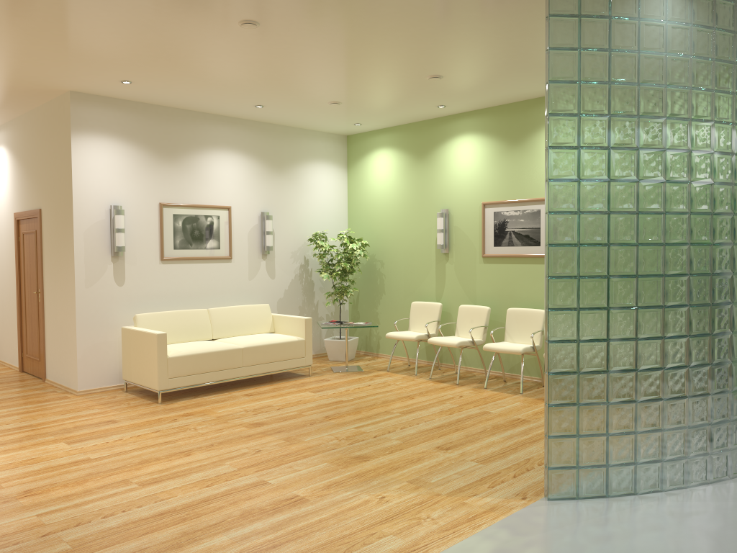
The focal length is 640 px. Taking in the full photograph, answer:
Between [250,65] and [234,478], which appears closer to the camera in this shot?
[234,478]

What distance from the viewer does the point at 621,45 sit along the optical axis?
395 cm

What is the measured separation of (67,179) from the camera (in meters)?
7.10

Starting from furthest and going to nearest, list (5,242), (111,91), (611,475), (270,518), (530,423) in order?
(5,242)
(111,91)
(530,423)
(611,475)
(270,518)

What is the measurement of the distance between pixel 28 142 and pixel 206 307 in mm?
3028

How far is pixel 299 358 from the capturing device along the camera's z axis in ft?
26.1

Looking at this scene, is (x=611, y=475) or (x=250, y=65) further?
(x=250, y=65)

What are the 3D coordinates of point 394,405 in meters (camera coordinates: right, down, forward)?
(0.26, 1.31, 6.49)

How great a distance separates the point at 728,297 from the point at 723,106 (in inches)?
49.9

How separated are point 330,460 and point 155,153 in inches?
182

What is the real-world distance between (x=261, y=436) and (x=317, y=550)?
2.18 meters

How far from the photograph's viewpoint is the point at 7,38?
526 centimetres

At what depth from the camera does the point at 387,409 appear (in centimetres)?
635

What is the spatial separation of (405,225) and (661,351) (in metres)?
5.26

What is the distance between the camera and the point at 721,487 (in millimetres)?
4193

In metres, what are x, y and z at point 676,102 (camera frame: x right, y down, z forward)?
(1.96, -1.11, 4.06)

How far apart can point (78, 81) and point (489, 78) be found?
4245 mm

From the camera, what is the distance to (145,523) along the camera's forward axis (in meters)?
3.72

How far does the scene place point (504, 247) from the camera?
7871 mm

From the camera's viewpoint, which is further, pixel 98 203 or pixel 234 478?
pixel 98 203

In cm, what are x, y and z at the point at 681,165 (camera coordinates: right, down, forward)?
(200, -71, 409)

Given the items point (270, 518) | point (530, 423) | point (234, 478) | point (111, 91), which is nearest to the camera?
point (270, 518)

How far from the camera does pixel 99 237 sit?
7218mm
